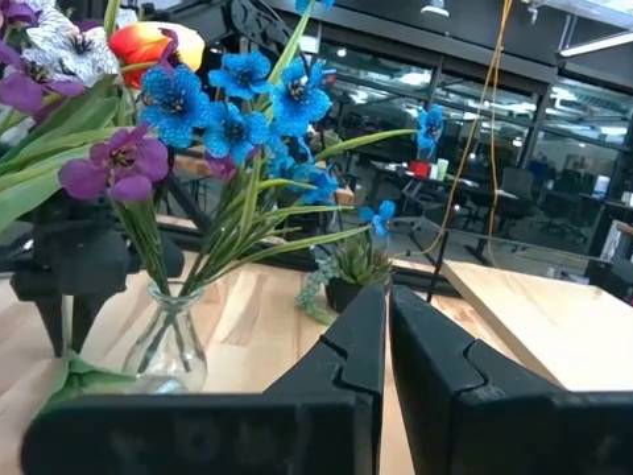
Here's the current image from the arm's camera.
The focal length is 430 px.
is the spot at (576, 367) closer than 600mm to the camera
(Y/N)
Y
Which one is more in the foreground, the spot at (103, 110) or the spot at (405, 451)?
spot at (103, 110)
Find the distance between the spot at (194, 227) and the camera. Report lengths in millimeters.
806
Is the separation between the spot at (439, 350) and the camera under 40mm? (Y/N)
N
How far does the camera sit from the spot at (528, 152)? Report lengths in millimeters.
4210
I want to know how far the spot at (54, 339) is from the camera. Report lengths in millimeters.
400
